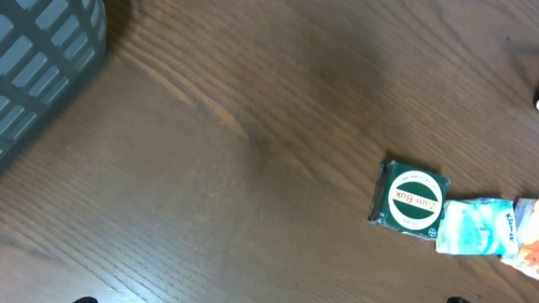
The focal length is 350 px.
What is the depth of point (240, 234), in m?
0.33
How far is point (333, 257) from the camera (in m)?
0.34
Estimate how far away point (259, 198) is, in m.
0.34
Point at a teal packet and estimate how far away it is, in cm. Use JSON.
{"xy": [477, 232], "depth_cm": 33.2}
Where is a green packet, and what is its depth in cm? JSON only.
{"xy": [410, 194], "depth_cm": 33.0}
